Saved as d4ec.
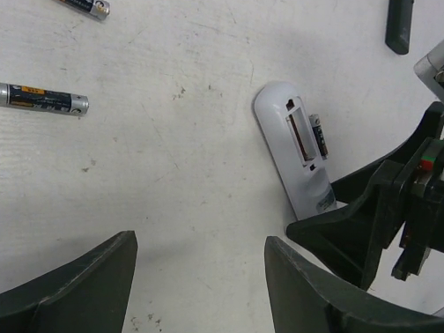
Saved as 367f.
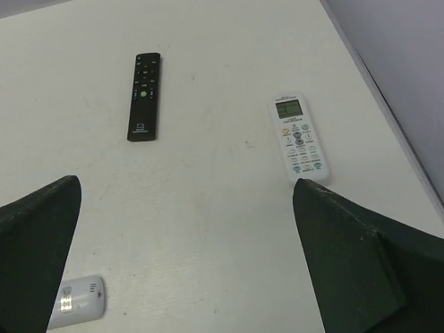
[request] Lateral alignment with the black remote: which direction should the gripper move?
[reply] left
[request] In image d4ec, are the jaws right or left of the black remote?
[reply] left
